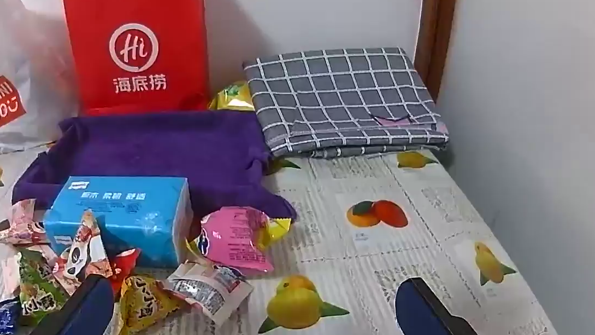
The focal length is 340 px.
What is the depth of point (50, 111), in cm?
51.0
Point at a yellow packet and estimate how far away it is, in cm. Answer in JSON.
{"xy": [145, 305], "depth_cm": 26.0}
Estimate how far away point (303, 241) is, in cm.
37.0
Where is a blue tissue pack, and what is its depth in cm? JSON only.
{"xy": [145, 213], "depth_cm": 32.2}
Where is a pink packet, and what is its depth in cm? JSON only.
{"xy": [227, 240], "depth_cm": 30.2}
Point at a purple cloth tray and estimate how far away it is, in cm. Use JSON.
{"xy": [221, 154], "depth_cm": 50.3}
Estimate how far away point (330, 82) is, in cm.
58.3
